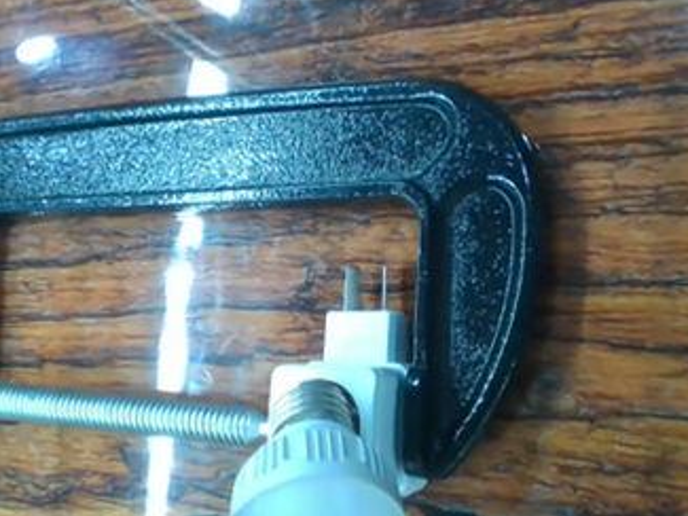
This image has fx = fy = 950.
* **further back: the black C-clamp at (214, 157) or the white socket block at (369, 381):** black C-clamp
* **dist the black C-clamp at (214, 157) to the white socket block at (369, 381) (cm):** 12
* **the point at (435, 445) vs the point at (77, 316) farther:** point at (77, 316)
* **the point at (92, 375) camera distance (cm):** 40
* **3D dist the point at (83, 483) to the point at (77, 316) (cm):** 7
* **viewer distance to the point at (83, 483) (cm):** 40
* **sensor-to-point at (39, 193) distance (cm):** 41
